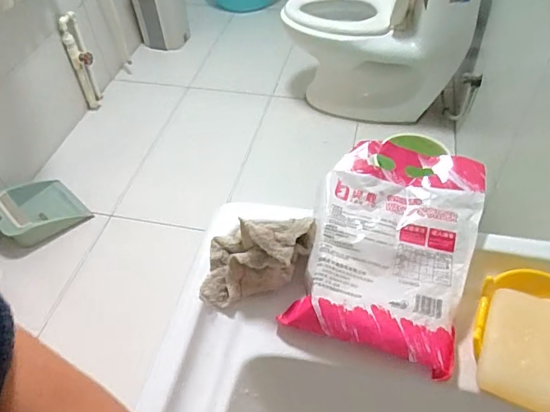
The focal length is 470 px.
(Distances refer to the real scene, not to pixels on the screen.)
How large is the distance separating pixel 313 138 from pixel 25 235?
1.25 metres

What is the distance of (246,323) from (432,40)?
1.57 meters

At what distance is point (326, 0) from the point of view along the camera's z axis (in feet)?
6.12

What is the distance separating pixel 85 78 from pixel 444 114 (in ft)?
5.16

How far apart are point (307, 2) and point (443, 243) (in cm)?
164.2

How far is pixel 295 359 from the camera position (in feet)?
1.52

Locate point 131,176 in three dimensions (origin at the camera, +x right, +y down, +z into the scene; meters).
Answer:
(-0.701, -0.143, 2.297)

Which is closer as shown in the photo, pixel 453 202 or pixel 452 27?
pixel 453 202

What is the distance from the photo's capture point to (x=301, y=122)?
2.18 metres

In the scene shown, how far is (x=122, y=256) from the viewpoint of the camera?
5.965ft

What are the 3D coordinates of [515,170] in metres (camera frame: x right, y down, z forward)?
(0.738, -0.110, 1.444)

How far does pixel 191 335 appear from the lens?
0.46 metres

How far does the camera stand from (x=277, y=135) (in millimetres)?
2238

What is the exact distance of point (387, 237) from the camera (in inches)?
19.44

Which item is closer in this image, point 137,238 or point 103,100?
point 137,238

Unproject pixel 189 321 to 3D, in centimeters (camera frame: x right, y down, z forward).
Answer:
(-8.4, 11.4, 46.0)

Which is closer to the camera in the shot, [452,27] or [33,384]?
[33,384]

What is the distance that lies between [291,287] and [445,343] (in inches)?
6.24

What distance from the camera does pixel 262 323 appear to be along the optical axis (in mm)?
483

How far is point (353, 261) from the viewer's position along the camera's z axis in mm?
481

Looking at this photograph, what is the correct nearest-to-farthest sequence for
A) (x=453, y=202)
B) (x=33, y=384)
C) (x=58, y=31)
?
1. (x=33, y=384)
2. (x=453, y=202)
3. (x=58, y=31)

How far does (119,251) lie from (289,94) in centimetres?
103.8

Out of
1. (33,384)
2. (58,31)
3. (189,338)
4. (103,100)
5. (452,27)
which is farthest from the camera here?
(103,100)
